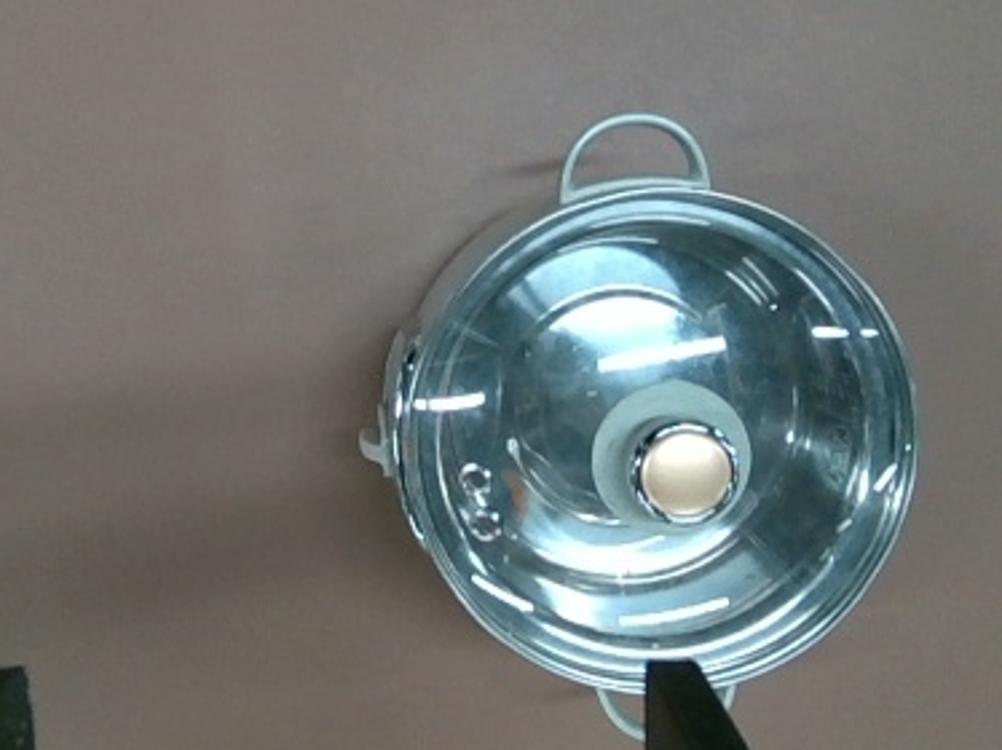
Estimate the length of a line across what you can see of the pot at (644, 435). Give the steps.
Real size ≈ 23.9 cm
Edge pixels: (472, 614), (832, 254)
Size in the image = √((832 - 472)² + (614 - 254)²) = 509 px
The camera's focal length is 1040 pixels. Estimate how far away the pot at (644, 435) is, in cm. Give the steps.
Distance from the camera = focal length × real size / size in the image = 1040 × 23.9 / 509 = 48.8 cm
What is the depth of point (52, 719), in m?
0.64
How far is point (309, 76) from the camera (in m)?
0.61
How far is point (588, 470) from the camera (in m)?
0.57
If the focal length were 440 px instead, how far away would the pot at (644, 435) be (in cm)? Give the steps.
Distance from the camera = focal length × real size / size in the image = 440 × 23.9 / 509 = 20.7 cm
